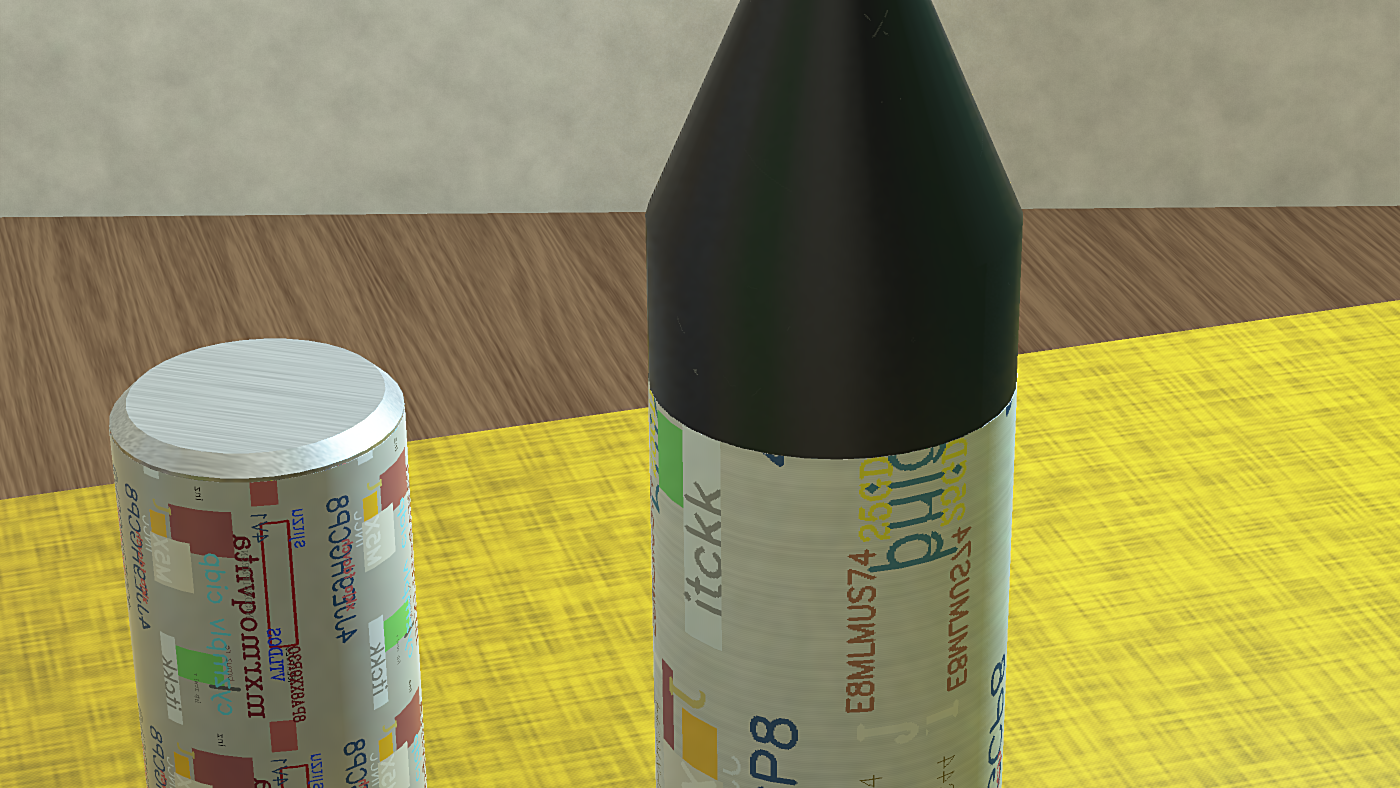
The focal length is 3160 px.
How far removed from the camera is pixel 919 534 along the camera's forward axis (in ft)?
2.064

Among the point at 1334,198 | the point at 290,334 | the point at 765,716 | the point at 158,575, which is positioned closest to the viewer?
the point at 765,716

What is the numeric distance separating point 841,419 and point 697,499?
3.9 centimetres

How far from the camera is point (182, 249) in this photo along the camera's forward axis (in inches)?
119.22

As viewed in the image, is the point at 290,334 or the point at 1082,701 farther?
the point at 290,334

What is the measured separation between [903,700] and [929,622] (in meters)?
0.018

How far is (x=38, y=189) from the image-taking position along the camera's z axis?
309.0 cm

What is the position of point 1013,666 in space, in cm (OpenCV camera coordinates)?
(8.3, 7.2, 83.4)

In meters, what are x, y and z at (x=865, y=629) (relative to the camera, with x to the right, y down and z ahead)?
(0.033, 0.047, 0.635)

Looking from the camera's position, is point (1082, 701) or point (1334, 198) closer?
point (1082, 701)

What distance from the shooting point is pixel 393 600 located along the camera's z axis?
0.716 m

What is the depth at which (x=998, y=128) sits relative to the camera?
3059mm

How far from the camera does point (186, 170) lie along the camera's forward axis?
308.1 cm

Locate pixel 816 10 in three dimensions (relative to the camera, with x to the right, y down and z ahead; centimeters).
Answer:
(2.2, -7.3, 59.9)

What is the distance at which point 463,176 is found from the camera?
308.3 centimetres

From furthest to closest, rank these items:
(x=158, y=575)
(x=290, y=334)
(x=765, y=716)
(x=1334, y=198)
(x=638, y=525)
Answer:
(x=1334, y=198)
(x=290, y=334)
(x=638, y=525)
(x=158, y=575)
(x=765, y=716)

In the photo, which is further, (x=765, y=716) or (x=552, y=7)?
(x=552, y=7)

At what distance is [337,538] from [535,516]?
0.715 ft

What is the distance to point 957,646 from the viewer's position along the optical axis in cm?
64.7

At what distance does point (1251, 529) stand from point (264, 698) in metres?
0.321

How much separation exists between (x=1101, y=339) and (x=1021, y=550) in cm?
195.9

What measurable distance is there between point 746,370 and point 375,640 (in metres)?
0.143

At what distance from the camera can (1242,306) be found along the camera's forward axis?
2.888m
